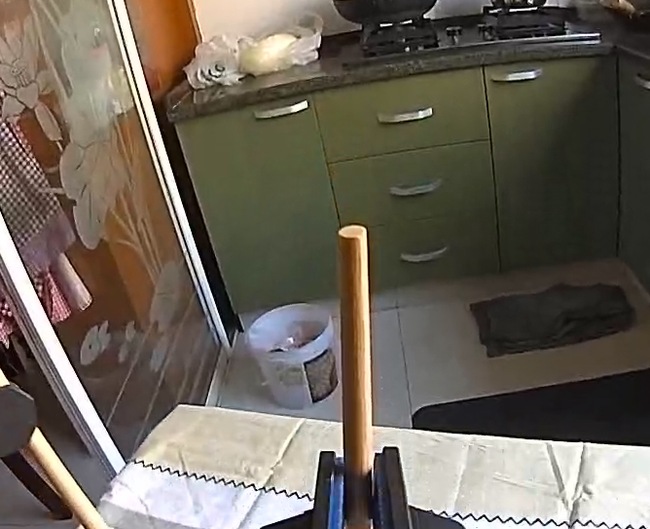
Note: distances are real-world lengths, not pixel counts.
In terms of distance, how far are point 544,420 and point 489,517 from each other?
108.1 cm

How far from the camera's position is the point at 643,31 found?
4.899 ft

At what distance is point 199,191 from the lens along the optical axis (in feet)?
5.71

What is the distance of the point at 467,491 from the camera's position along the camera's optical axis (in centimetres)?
41.7

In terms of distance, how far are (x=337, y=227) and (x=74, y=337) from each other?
940 millimetres

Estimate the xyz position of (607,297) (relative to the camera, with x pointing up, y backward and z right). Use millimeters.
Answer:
(-87, -1702, 867)

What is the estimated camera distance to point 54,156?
3.429 feet

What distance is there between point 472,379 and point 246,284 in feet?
2.51

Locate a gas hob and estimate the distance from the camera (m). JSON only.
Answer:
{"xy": [464, 33], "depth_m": 1.672}

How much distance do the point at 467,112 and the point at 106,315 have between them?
3.516ft

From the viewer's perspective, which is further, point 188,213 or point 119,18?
point 188,213

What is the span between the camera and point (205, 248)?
183.6 cm

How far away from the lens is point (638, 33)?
4.839 feet

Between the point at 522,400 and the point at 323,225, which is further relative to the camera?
the point at 323,225

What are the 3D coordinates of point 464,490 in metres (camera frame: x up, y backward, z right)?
(-0.167, -0.417, 0.104)

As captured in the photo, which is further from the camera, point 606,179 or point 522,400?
point 606,179

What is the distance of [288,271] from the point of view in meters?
1.87

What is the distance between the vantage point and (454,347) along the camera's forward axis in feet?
5.59

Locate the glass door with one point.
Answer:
[43,124]
